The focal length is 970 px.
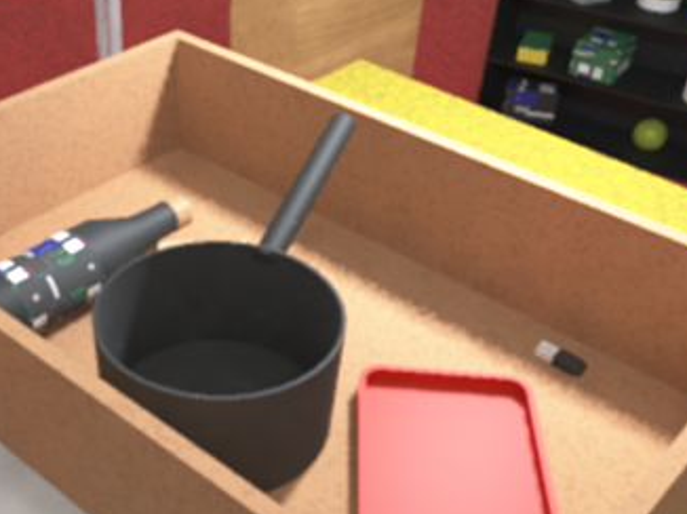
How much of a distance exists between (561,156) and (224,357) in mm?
481

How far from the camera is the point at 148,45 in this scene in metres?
0.929

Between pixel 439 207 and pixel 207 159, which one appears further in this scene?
pixel 207 159

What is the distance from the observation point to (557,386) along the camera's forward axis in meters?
0.760

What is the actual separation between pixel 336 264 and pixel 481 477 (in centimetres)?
26.3

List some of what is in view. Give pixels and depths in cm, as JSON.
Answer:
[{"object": "tray", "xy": [454, 477], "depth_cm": 66.8}, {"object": "pot", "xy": [234, 338], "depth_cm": 75.9}]

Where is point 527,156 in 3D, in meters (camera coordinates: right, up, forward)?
(0.188, 0.102, 1.058)

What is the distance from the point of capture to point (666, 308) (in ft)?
2.454

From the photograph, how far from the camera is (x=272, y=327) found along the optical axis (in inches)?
29.28

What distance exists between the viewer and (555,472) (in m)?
0.685

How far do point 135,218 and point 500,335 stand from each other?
1.028 ft

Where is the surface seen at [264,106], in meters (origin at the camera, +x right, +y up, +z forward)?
(-0.074, 0.138, 0.915)

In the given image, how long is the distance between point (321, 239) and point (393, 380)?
19.9 cm

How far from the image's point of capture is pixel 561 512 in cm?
65.5

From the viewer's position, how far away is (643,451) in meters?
0.711

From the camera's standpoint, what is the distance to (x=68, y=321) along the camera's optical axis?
76.8 cm
